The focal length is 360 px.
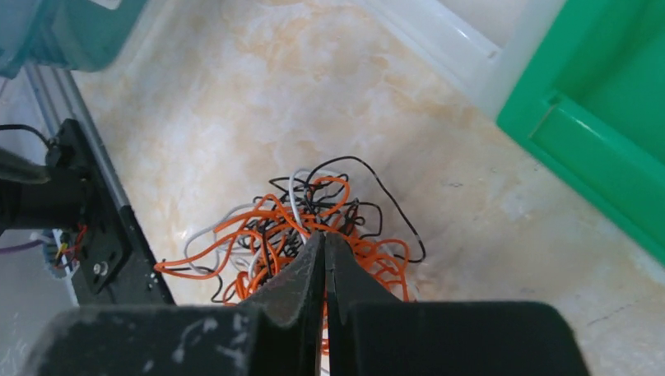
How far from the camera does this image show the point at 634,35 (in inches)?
5.25

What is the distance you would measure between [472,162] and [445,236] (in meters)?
0.041

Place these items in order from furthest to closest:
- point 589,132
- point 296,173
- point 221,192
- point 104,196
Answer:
point 104,196, point 221,192, point 296,173, point 589,132

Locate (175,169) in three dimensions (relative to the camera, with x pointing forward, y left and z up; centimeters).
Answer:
(31.2, 13.7, 1.6)

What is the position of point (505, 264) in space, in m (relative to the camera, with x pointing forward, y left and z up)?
(0.171, -0.084, -0.037)

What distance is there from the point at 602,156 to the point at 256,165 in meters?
0.205

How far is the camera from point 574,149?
127mm

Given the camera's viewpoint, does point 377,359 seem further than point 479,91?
No

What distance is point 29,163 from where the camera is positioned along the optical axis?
0.138m

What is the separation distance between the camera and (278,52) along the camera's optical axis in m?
0.259

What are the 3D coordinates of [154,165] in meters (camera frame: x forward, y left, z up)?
(0.329, 0.164, 0.020)

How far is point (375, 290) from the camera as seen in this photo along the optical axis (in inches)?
3.39

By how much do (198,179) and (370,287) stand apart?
24.1cm

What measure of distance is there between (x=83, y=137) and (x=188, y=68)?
0.588 ft

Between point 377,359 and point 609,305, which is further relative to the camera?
point 609,305

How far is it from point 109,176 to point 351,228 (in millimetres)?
298

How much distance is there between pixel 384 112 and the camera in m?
0.211

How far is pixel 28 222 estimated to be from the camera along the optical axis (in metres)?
0.323

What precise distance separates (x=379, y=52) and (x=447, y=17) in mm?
70

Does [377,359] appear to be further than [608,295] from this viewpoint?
No

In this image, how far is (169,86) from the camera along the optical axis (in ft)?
1.068

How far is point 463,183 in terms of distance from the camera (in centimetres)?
18.4

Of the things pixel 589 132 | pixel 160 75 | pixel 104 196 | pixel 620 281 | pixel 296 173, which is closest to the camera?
pixel 589 132
